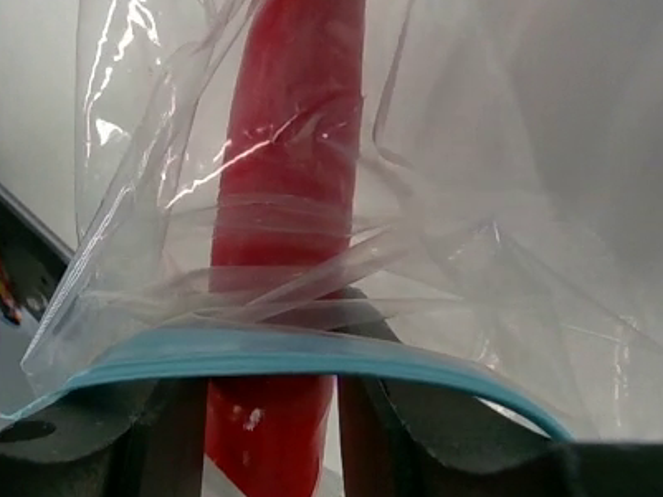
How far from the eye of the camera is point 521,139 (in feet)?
0.50

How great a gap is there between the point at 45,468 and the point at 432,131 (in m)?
0.14

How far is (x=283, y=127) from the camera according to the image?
12.2 cm

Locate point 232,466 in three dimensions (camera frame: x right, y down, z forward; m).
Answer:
(-0.018, 0.039, 0.118)

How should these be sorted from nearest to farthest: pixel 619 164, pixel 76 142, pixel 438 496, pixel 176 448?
pixel 438 496 < pixel 176 448 < pixel 619 164 < pixel 76 142

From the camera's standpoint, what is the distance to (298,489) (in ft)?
0.40

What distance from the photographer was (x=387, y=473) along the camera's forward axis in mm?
63

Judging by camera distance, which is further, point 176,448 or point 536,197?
point 536,197

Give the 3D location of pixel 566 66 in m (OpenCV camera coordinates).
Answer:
(0.049, -0.038, 0.135)

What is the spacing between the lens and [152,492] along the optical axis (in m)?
0.06

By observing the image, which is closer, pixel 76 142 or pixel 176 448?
pixel 176 448

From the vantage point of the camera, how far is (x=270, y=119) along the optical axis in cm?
12.2

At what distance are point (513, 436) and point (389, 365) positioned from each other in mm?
27

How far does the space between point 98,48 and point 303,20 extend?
14.0cm

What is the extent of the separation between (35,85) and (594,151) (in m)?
0.24

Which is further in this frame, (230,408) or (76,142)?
(76,142)

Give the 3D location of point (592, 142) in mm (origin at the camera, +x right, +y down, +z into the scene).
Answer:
(56, -23, 141)

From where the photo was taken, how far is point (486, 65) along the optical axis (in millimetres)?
148

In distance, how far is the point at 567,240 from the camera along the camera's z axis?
0.16 m

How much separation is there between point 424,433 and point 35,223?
0.34 m

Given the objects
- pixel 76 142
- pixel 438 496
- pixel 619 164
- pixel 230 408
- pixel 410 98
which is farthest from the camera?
pixel 76 142

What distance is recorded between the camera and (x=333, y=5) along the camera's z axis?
0.382 ft
